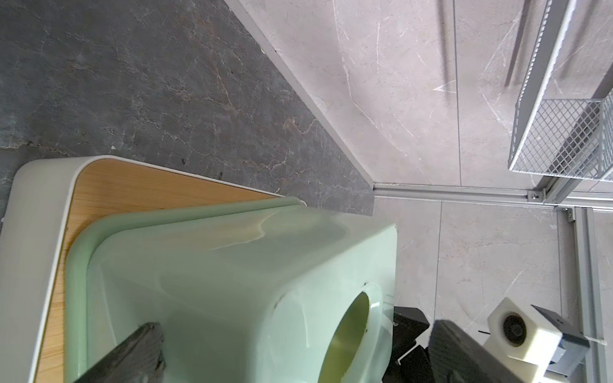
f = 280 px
**how far away is pixel (377, 209) from the camera in this shot**
About 35.1 in from the camera.

**Which is closest to the camera between pixel (294, 192) and pixel (610, 325)?**
That would be pixel (294, 192).

**Need depth of pixel (460, 304) from the camera.**
Roughly 28.8 in from the viewpoint.

**In this image, is pixel (165, 374) over 3 in away from the camera? True or false?**
True.

